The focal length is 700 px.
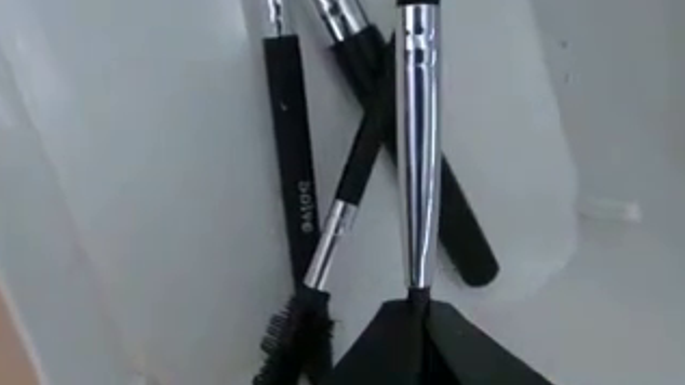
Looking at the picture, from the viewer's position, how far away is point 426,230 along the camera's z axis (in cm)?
10.5

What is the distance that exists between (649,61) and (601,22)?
0.018m

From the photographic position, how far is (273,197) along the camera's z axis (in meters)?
0.169

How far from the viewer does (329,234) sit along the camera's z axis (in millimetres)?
160

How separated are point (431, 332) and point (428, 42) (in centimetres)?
4.2

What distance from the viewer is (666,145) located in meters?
0.148

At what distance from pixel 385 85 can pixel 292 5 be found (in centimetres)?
2.7

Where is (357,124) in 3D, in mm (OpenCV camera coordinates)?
(4, -16, 169)

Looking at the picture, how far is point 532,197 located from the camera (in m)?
0.185

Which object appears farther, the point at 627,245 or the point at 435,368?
the point at 627,245

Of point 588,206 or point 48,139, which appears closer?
point 48,139

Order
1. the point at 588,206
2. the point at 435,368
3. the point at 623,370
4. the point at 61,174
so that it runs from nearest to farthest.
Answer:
the point at 435,368
the point at 623,370
the point at 61,174
the point at 588,206

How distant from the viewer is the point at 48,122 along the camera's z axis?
6.15 inches

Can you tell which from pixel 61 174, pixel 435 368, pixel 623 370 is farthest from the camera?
pixel 61 174

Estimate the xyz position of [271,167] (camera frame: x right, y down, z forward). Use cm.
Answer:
(-1.7, -0.6, 16.8)

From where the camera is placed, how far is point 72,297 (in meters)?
0.162

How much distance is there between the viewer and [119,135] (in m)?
0.160

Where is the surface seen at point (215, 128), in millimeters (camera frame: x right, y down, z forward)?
(-30, -15, 164)

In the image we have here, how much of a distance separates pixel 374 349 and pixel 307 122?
8.3cm

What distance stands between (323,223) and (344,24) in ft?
0.149

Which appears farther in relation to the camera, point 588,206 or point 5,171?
point 588,206

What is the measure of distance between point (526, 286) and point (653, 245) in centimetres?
3.5

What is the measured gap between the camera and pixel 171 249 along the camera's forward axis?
0.165 metres
